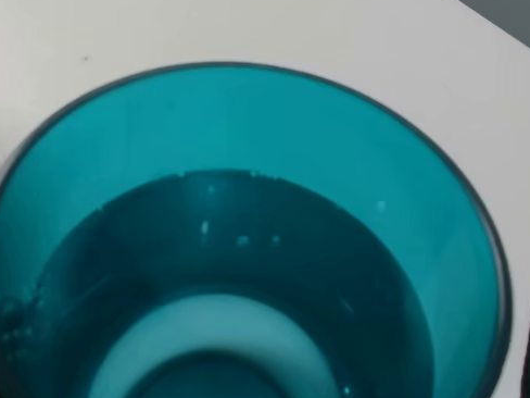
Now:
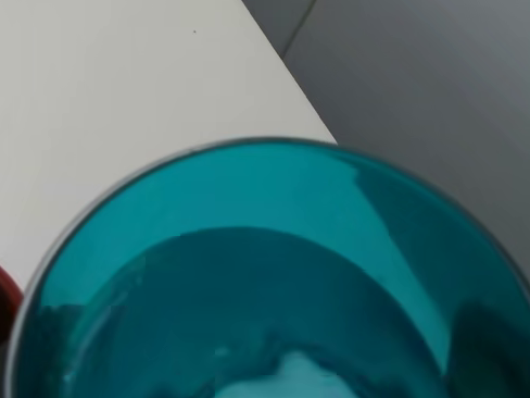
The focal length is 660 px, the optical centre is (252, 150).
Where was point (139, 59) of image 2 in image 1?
out of view
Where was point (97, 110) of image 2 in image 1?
out of view
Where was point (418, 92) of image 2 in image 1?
out of view
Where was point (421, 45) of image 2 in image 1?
out of view
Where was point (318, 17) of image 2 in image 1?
out of view
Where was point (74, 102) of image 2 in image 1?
out of view
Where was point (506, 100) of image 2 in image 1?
out of view
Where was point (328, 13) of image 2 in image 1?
out of view
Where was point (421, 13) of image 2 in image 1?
out of view
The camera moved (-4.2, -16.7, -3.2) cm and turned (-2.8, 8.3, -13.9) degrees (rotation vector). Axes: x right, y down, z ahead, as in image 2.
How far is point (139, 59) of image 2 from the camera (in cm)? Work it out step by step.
In image 1: out of view, so can't triangulate
Depth by eye: about 35.1 cm
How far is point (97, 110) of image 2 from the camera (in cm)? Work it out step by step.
In image 1: out of view, so can't triangulate
Depth by eye: about 32.4 cm
